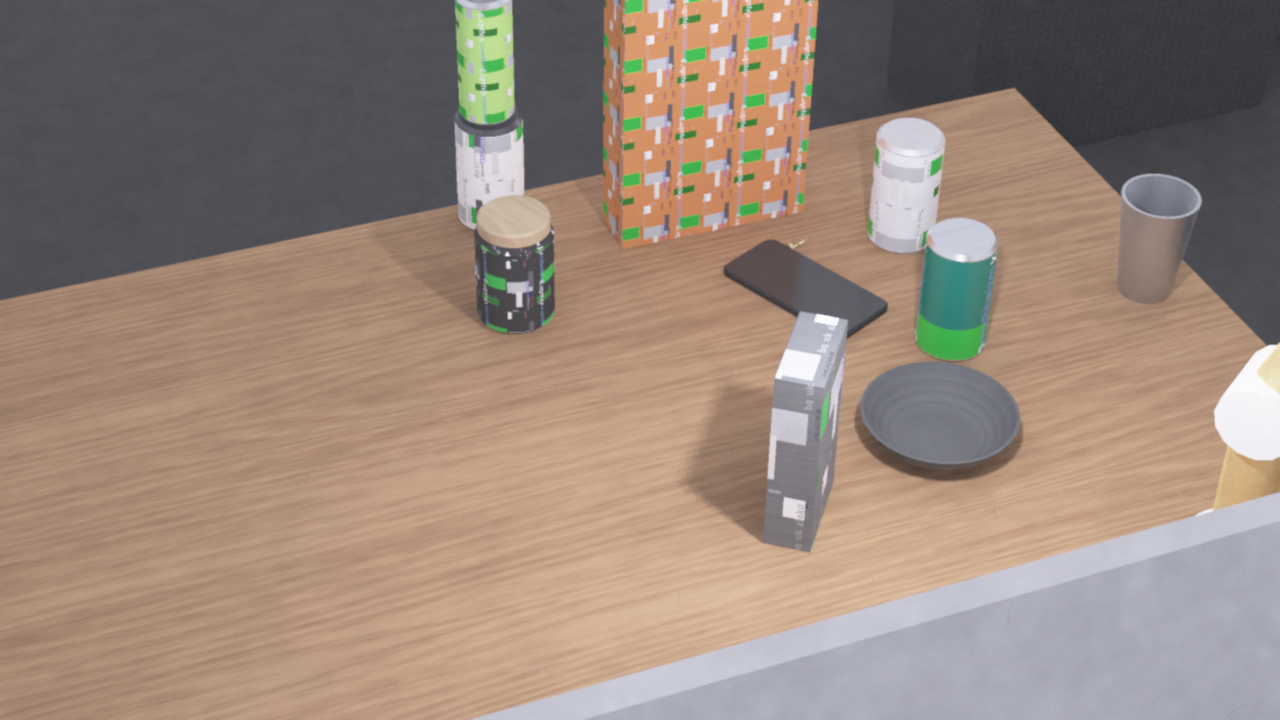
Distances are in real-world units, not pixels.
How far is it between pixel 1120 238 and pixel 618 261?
483 mm

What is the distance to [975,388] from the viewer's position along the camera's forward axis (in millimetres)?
2045

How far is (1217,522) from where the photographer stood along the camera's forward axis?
1242 mm

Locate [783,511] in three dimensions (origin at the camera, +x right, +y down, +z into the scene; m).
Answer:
(0.119, 0.126, 1.883)

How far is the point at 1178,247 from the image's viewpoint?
2.136 meters

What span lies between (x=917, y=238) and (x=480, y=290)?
43.9cm

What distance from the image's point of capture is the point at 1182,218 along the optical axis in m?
2.108

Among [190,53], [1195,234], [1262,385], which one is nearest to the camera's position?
[1262,385]

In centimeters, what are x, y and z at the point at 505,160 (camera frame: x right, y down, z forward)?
(-13.1, -19.4, 220.1)

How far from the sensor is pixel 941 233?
2057 millimetres

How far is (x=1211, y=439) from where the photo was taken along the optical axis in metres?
2.026

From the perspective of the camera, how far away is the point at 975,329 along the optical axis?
208.4cm

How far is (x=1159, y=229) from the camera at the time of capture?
2.115 m

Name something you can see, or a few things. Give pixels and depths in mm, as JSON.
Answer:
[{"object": "can", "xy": [956, 289], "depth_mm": 2050}, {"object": "cup", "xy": [1154, 235], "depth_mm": 2121}]

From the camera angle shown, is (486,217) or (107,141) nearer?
(486,217)

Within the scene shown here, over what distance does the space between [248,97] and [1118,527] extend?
2384 mm

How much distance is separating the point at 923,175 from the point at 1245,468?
506mm
